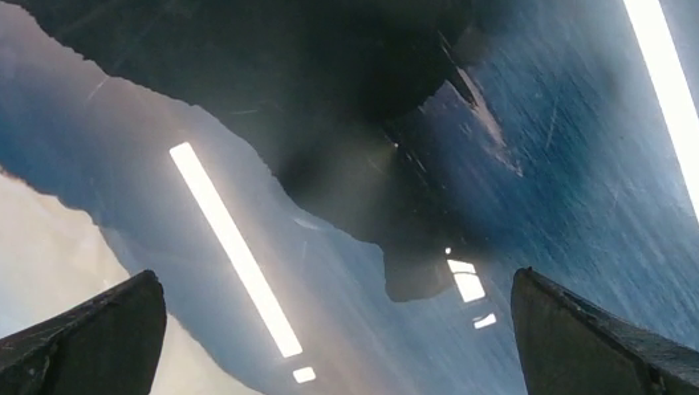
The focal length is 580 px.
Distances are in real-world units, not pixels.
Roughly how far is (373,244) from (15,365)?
108 mm

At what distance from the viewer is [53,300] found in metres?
0.215

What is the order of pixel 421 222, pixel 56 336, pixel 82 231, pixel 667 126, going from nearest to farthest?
pixel 56 336 < pixel 667 126 < pixel 421 222 < pixel 82 231

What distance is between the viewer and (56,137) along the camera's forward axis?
19.0 centimetres

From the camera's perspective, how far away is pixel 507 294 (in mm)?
170

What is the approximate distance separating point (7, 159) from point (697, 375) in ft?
0.685

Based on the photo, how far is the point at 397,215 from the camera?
0.170 metres

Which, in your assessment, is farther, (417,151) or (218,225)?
(218,225)

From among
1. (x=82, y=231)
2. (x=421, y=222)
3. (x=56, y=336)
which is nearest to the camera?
(x=56, y=336)

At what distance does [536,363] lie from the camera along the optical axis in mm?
129

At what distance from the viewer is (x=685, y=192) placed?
0.149 metres

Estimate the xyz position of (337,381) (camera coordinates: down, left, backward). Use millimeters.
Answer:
(63, 4, -195)

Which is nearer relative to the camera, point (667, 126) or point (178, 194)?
point (667, 126)

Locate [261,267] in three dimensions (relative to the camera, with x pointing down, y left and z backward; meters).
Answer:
(0.023, 0.028, -0.187)

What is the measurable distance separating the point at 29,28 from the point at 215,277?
98 millimetres

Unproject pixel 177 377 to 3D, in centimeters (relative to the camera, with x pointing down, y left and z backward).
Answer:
(6.7, 6.4, -21.3)

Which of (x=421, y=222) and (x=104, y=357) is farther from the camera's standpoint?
(x=421, y=222)

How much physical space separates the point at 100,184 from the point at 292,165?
0.070m

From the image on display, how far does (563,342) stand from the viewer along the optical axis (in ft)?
0.371

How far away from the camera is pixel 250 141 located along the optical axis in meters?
0.174

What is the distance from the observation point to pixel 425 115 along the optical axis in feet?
0.520

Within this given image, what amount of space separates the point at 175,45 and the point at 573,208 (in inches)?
4.85

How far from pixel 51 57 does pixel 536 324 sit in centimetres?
16.3
